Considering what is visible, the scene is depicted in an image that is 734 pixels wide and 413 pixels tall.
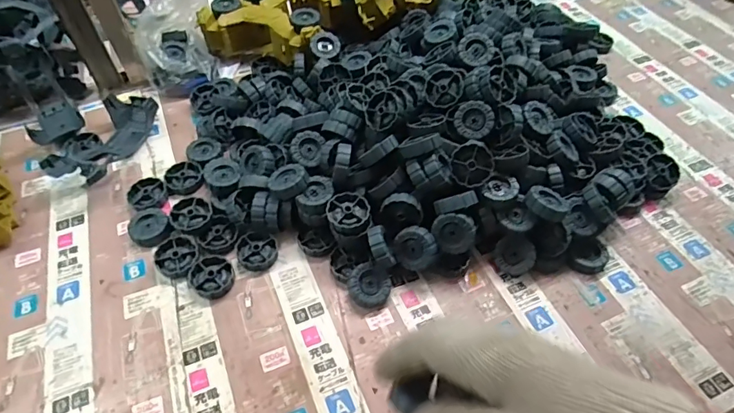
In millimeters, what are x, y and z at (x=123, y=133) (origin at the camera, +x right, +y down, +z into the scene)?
(-289, -86, 557)

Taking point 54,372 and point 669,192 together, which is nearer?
point 54,372

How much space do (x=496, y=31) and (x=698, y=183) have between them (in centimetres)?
27.8

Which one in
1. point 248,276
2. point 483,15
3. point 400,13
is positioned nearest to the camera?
point 248,276

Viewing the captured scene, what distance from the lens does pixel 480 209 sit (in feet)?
1.445

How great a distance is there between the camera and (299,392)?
378 millimetres

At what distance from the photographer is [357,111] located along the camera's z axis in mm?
477

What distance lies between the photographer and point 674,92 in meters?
0.610

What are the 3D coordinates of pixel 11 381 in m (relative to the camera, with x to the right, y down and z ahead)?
(-0.291, 0.143, 0.384)

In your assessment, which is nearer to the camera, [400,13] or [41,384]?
[41,384]

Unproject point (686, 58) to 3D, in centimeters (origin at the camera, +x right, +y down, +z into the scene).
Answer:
(44.7, -20.7, 65.6)

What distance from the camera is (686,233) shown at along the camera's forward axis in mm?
477

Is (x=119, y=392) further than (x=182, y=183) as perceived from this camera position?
No

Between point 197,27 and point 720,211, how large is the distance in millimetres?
661

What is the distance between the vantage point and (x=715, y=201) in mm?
500

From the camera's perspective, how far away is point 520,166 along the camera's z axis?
44.5 centimetres

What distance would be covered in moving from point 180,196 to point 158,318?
0.137 metres

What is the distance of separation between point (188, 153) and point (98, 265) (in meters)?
0.151

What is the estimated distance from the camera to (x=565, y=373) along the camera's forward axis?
0.834 feet

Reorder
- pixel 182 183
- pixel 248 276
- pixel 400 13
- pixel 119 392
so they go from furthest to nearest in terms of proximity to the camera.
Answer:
1. pixel 400 13
2. pixel 182 183
3. pixel 248 276
4. pixel 119 392

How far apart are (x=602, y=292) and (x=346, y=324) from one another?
0.240 meters

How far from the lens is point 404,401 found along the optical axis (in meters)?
0.307

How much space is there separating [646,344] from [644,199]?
16.5cm
